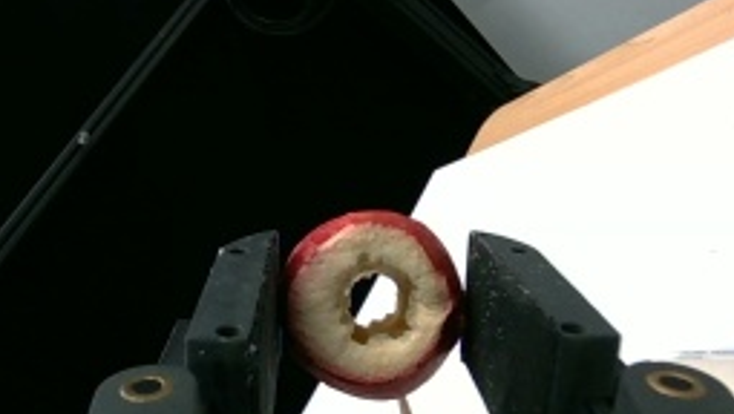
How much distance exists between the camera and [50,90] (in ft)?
3.832

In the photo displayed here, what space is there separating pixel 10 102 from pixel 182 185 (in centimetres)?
35.4

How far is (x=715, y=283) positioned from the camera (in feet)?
0.920

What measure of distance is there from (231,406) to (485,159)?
52.9cm

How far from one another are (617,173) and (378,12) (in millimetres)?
1173

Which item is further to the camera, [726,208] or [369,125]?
[369,125]

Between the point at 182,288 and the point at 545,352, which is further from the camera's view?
the point at 182,288

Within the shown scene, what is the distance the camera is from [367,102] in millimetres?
1511

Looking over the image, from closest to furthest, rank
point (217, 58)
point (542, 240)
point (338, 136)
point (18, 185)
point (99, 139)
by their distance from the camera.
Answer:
point (542, 240), point (18, 185), point (99, 139), point (217, 58), point (338, 136)

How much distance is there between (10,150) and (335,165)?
0.675m

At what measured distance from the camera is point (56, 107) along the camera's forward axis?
46.06 inches

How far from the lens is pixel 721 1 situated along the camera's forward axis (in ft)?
1.490

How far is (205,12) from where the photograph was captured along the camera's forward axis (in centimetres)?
134.8

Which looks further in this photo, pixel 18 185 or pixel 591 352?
pixel 18 185

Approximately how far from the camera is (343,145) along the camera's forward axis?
1470mm

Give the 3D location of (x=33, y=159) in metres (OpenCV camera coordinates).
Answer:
(-0.630, -0.090, 1.140)

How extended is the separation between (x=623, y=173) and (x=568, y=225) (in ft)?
0.144

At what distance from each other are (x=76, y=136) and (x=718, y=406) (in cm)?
127.5

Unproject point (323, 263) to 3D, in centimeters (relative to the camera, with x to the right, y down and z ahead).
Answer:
(-0.7, 0.9, 10.1)

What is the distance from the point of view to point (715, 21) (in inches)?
17.34

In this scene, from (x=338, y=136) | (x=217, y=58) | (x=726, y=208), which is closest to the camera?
(x=726, y=208)

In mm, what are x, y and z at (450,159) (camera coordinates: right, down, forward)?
(207, -118, 1609)

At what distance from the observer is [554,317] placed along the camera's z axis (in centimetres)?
7.6
